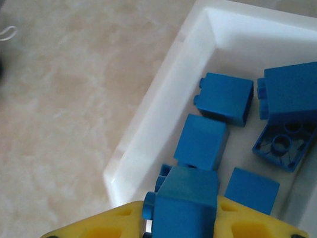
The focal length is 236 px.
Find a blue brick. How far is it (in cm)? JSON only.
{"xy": [184, 200], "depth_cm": 7.2}
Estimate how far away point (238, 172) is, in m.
0.169
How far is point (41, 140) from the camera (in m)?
0.284
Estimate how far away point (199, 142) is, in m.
0.184
